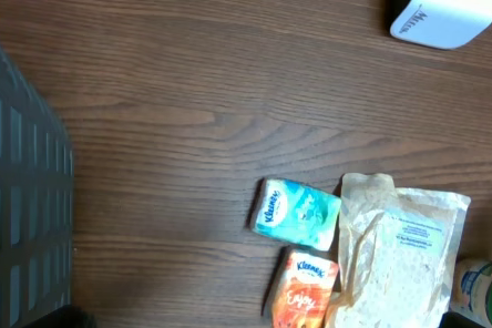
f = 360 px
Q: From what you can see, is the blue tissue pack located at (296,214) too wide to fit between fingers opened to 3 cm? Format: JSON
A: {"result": true}
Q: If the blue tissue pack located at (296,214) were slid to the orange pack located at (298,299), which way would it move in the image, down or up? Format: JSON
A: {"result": "down"}
